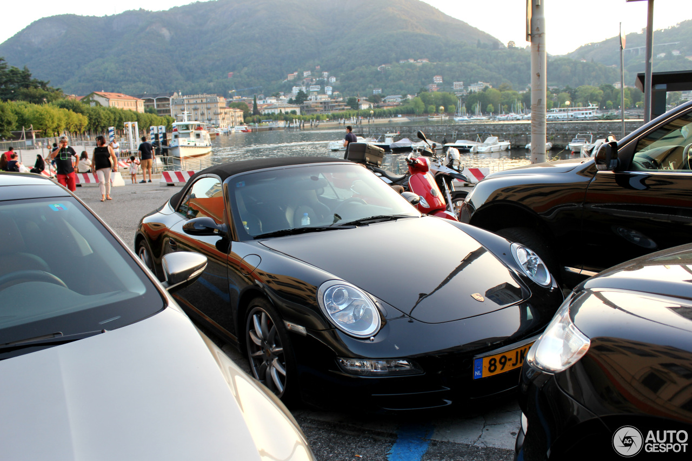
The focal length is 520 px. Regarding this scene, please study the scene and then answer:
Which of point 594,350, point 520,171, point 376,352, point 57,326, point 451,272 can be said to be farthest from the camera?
point 520,171

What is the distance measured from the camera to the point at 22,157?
41.7 metres

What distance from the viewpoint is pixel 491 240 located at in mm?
3465

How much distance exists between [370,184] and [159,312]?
2566 mm

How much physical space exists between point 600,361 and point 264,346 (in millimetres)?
1988

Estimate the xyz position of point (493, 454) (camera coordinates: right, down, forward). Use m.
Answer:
(0.68, 1.03, 2.38)

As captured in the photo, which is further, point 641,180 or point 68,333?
point 641,180

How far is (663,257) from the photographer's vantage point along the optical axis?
6.16 ft

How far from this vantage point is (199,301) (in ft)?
12.8

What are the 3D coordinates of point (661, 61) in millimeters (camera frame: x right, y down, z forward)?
(15882, -8505, 26000)

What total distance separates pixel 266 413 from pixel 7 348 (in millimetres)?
827

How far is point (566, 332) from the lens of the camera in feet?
5.34

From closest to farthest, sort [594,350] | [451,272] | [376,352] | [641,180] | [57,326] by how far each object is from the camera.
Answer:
[594,350], [57,326], [376,352], [451,272], [641,180]

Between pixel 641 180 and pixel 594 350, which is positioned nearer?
pixel 594 350

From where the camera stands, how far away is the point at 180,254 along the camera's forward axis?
2.45m

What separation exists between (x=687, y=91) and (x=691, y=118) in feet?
22.3

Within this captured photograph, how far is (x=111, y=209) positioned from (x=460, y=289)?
11303 mm

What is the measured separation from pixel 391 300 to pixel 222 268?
1.30 metres

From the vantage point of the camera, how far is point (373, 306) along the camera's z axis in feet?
8.63

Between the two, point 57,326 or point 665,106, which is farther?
point 665,106

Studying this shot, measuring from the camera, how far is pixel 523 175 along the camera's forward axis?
14.8 ft

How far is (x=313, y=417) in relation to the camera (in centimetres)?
284

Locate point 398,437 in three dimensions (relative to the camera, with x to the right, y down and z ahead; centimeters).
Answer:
(26, 103, 258)
